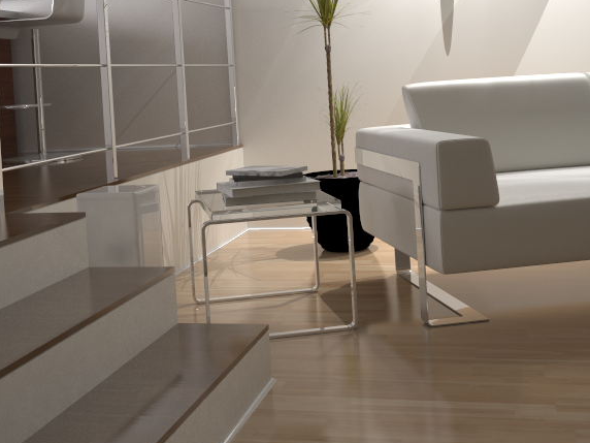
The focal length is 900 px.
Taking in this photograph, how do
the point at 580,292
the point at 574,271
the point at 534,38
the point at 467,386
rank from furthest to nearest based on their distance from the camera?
the point at 534,38 > the point at 574,271 > the point at 580,292 > the point at 467,386

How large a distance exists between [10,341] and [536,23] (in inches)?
128

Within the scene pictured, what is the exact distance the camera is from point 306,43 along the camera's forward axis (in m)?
4.57

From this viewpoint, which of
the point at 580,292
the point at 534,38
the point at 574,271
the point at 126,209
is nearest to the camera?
the point at 126,209

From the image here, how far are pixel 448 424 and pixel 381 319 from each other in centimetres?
88

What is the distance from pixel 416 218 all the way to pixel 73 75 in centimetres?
272

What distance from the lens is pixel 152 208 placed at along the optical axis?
275 centimetres

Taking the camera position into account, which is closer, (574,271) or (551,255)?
(551,255)

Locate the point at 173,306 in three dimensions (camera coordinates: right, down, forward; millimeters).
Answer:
(-320, 219, 2432)

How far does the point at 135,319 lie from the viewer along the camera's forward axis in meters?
2.19

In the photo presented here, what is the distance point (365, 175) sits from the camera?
338 centimetres

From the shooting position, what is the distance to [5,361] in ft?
5.50

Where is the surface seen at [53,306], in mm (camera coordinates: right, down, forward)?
(-546, 187, 2075)

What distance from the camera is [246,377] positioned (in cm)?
220

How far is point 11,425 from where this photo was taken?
1.67m

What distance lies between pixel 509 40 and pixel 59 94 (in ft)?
7.97

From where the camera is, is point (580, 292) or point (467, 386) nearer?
point (467, 386)

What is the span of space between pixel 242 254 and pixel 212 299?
0.86 m

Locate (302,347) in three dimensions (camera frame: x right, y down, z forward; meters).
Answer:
(0.02, 0.36, 2.71)

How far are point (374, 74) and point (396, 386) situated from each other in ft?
8.06

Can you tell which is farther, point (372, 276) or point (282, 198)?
point (372, 276)

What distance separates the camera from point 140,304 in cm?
222

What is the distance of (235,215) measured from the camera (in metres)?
2.73
